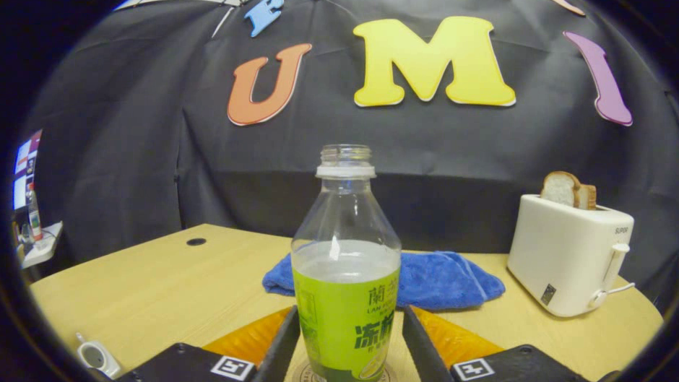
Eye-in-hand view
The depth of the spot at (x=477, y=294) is 247 millimeters.
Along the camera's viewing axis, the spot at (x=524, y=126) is 339 millimeters out.
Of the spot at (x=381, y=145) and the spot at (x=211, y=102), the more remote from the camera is the spot at (x=211, y=102).
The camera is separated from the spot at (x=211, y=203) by 763 millimeters.
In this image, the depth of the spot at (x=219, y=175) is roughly 705 millimeters.
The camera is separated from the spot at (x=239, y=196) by 675 millimeters.
